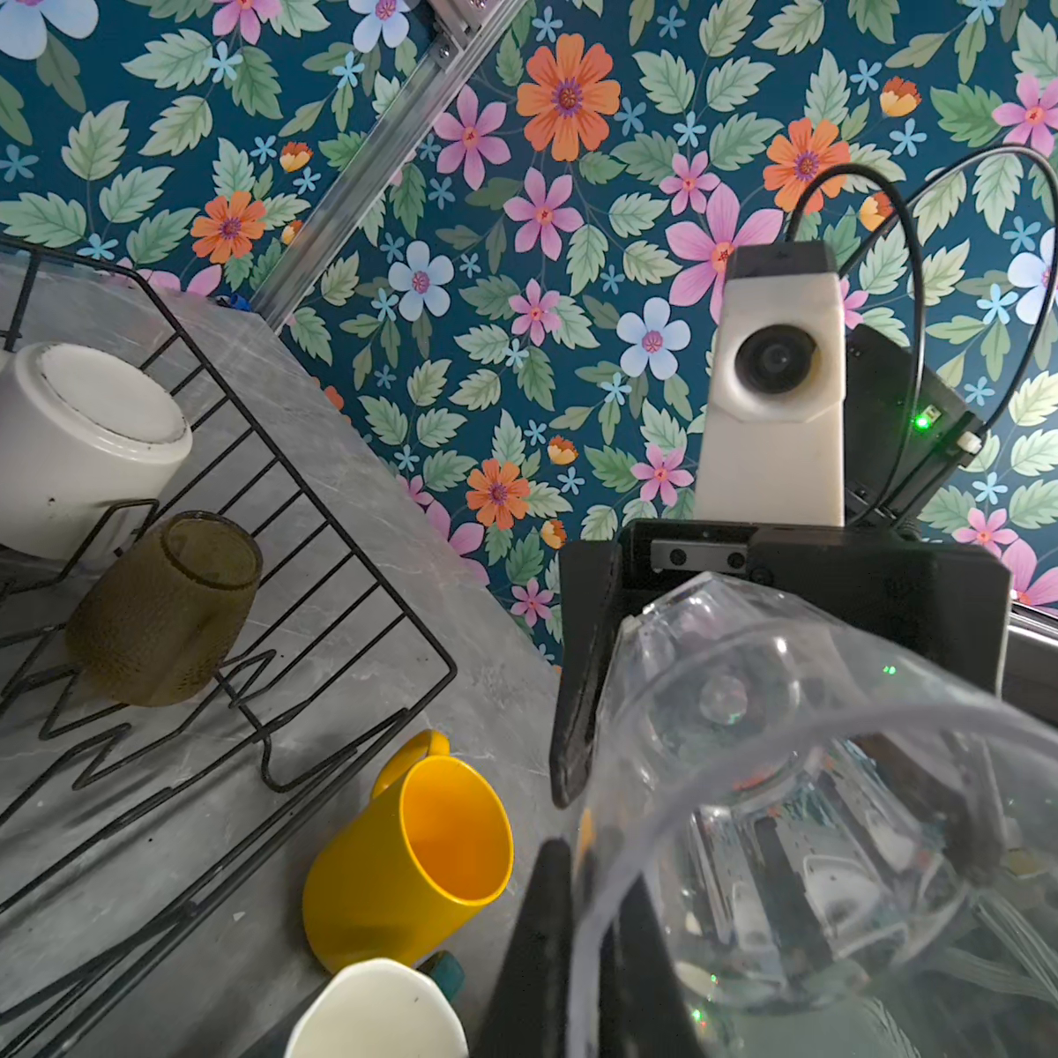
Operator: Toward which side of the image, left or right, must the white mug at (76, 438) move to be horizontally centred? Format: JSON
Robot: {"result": "right"}
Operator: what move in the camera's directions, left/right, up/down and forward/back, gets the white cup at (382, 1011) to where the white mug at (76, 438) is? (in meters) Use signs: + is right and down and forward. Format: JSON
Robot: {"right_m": -0.167, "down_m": -0.225, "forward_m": 0.049}
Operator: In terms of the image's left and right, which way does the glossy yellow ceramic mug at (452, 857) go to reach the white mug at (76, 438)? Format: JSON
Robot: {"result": "left"}
